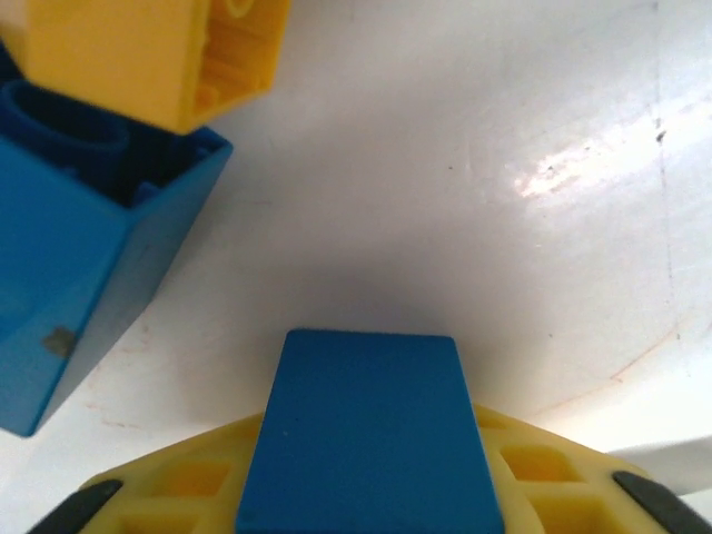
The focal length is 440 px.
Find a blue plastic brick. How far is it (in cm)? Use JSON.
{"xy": [369, 447], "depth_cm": 5.8}
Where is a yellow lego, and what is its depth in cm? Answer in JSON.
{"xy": [167, 63], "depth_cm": 3.5}
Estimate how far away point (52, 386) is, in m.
0.050
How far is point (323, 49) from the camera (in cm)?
6.1
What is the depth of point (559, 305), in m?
0.078
